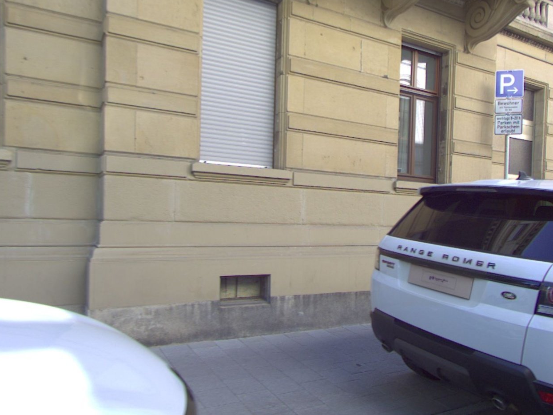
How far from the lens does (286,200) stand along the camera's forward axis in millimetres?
5520

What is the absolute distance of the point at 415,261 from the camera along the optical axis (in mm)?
3086

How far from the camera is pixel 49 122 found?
4.55 m

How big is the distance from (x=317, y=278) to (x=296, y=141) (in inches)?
67.6

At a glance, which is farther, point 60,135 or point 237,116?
point 237,116

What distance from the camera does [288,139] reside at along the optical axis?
5519 millimetres

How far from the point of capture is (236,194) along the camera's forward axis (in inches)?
204

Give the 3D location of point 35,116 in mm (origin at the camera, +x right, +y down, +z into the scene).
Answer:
(-2416, -878, 4478)

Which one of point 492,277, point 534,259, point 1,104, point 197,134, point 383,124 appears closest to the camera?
point 534,259

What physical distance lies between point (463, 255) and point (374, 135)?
147 inches

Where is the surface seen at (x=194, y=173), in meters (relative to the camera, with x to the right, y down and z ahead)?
(-0.92, -0.36, 4.93)

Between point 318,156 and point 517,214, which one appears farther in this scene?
point 318,156

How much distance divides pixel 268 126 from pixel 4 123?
9.45 feet

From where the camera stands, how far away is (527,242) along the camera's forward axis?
8.15 ft

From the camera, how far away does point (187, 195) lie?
16.2ft

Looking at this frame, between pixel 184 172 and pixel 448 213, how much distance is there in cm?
292

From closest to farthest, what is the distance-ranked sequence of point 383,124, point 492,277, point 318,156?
point 492,277
point 318,156
point 383,124

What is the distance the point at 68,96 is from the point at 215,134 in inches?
63.1

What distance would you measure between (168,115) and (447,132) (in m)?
4.42

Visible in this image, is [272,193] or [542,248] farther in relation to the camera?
[272,193]

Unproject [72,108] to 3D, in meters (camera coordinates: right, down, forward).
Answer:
(-2.13, -0.99, 4.65)

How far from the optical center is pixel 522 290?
2.39 meters

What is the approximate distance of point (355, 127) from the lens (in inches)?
237
